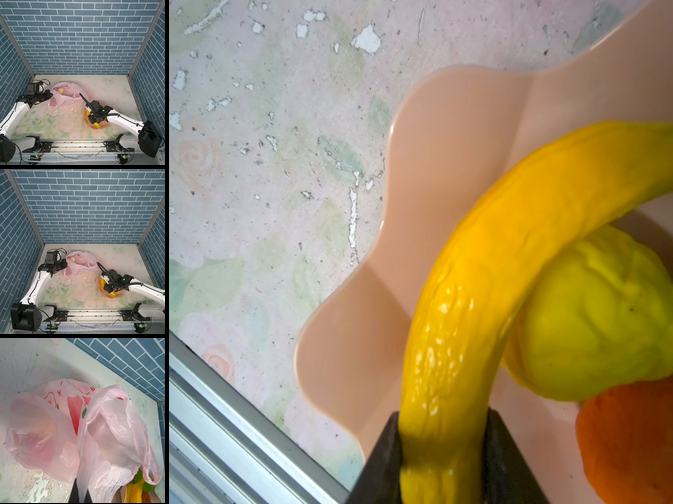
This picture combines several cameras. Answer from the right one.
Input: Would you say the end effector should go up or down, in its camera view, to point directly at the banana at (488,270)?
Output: up
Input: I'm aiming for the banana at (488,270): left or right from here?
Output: right
